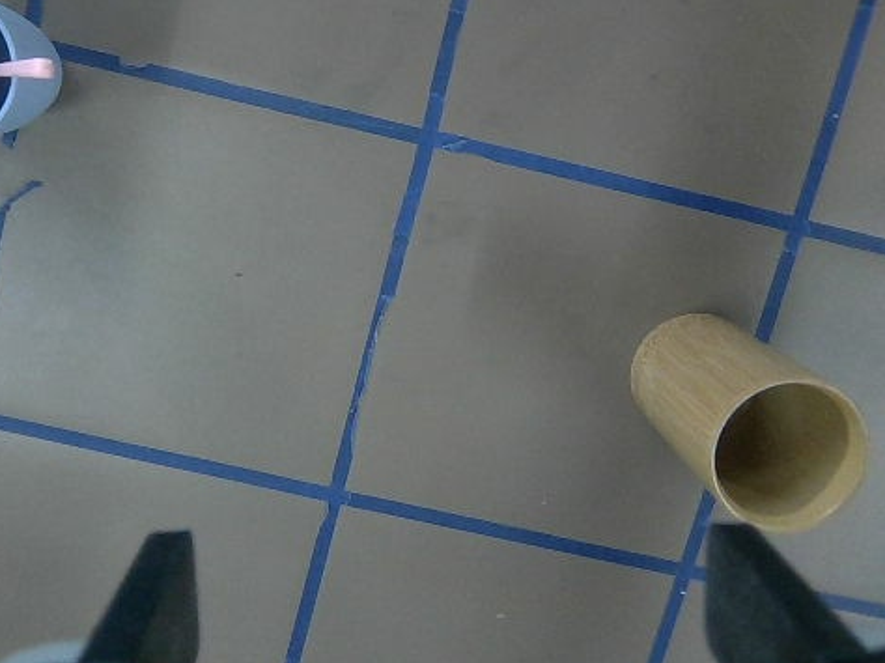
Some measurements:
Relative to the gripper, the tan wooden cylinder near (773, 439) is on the right.
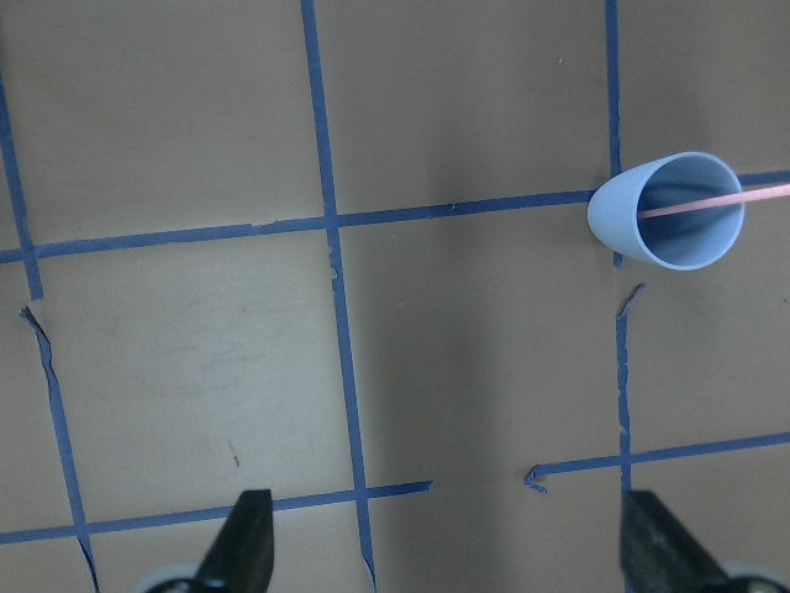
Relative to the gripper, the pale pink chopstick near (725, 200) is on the right.
